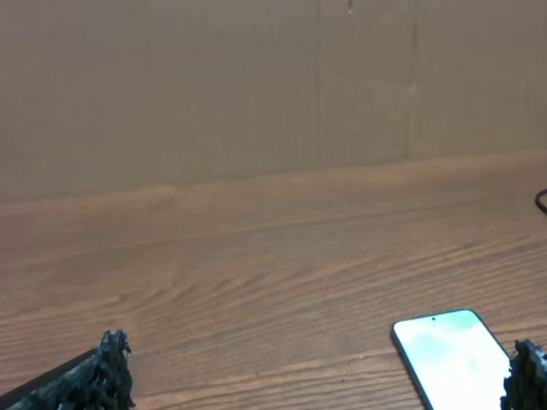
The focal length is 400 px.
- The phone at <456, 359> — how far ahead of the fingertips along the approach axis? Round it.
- 6 inches.
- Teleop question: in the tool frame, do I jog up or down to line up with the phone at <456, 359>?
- Down.
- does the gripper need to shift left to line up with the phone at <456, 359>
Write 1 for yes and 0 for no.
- 0
